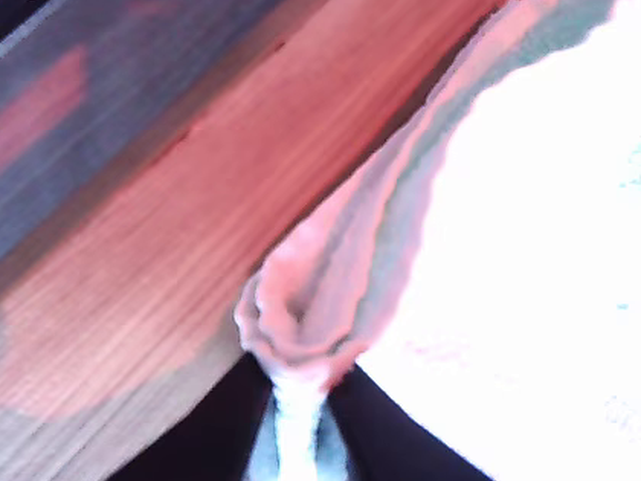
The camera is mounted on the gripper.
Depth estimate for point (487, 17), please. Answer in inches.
6.1
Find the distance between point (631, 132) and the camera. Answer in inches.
7.5
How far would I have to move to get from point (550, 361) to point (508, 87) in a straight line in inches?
2.7
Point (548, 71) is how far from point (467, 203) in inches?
1.7
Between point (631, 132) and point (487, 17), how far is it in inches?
2.4
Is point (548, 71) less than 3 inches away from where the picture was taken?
No.
